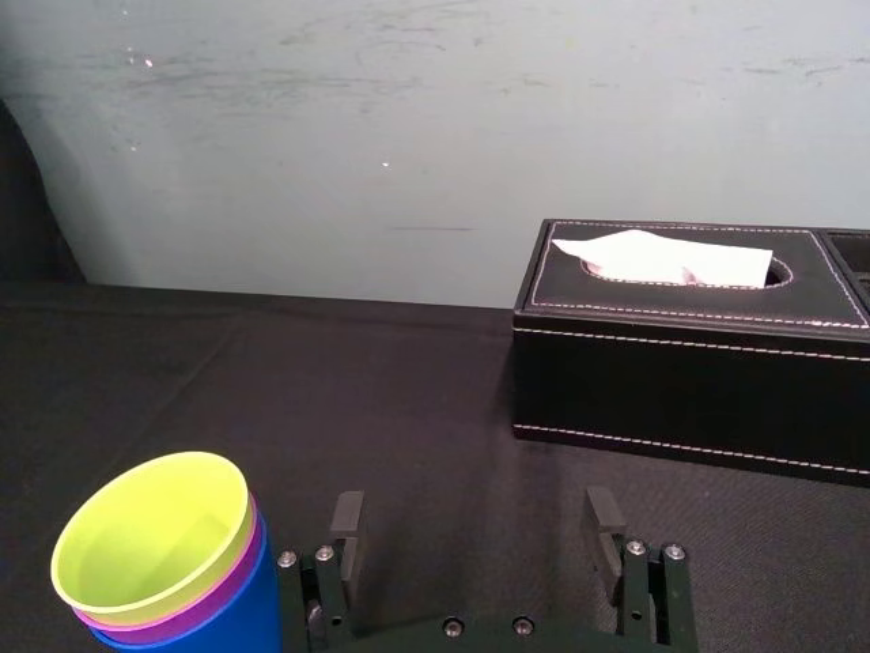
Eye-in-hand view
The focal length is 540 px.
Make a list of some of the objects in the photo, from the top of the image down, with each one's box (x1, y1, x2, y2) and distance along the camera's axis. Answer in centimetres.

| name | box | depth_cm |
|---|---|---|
| black leather tissue box | [514, 220, 870, 486] | 26.5 |
| white tissue | [552, 230, 772, 288] | 31.3 |
| yellow cup | [50, 452, 254, 626] | 21.0 |
| purple cup | [77, 506, 265, 645] | 16.9 |
| blue cup | [91, 536, 281, 653] | 19.2 |

